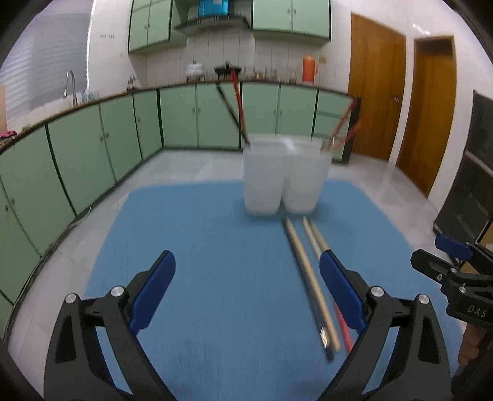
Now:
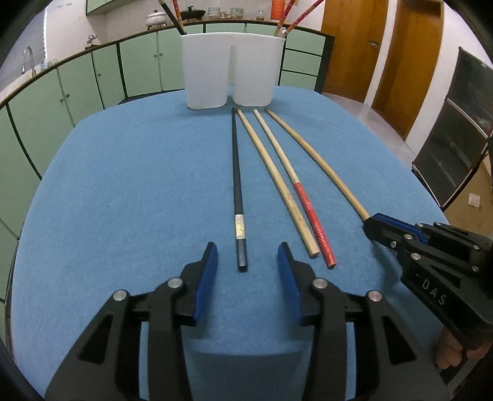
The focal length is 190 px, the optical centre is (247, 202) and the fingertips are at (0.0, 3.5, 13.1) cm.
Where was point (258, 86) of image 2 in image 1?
[307, 196]
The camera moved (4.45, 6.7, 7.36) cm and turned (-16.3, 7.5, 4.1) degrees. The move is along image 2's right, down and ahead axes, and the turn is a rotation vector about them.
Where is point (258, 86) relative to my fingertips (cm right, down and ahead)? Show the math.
Same point in image 1: (307, 196)
Lens distortion: too large to triangulate
Depth ≈ 25.0 cm
Right of the camera ≈ 1.7 cm
Down from the camera ≈ -17.6 cm
Offset = (right, down, depth) - fingertips = (1.7, -17.6, 25.0) - (0.0, 3.5, 13.1) = (1.7, -21.1, 11.9) cm
Between the fingers? no
